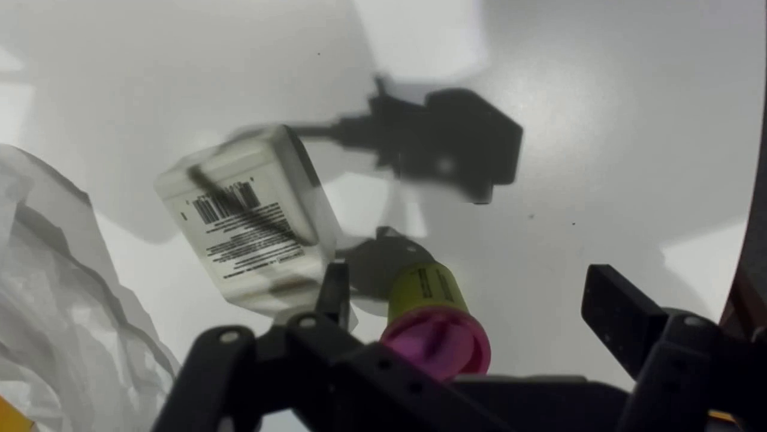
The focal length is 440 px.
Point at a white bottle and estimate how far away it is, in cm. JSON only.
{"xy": [245, 234], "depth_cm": 19.3}
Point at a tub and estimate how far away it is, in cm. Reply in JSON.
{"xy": [426, 291], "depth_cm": 21.7}
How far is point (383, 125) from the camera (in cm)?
20.9
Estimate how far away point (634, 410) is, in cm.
7.6
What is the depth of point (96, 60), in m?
0.195
